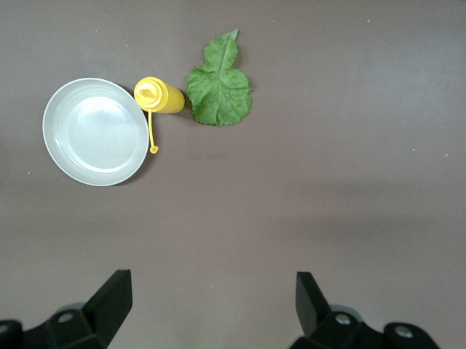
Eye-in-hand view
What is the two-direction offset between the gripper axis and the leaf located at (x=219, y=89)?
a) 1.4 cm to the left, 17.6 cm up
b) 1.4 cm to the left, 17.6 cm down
a
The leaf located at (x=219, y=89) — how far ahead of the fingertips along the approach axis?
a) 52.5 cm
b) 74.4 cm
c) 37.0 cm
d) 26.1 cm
c
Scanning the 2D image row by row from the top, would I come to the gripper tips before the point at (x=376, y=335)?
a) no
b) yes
b
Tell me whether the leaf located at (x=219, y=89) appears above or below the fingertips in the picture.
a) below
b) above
b
